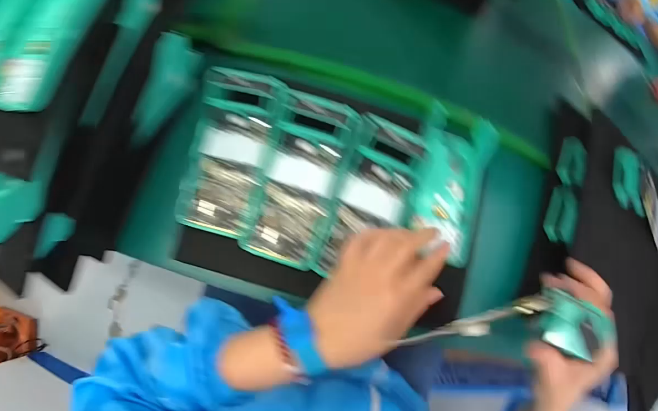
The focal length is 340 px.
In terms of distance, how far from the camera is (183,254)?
14.08 inches

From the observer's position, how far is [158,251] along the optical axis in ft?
1.205

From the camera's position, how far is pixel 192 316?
311 millimetres

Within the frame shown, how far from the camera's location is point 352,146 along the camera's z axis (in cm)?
35.1

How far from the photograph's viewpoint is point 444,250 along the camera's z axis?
0.320 metres

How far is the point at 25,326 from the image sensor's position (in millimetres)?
810

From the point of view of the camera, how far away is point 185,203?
33.9cm

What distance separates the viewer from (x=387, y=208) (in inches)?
14.86

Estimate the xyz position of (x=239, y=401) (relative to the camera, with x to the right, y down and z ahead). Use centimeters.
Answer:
(-7.8, 17.8, 26.4)

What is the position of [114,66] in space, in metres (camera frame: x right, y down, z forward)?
(-0.173, -0.123, 0.227)

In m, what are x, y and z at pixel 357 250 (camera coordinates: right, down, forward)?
(0.026, 0.041, 0.312)

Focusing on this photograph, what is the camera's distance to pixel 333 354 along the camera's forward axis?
10.68 inches

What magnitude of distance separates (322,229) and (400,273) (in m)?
0.106

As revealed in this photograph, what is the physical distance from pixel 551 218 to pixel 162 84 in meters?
0.508
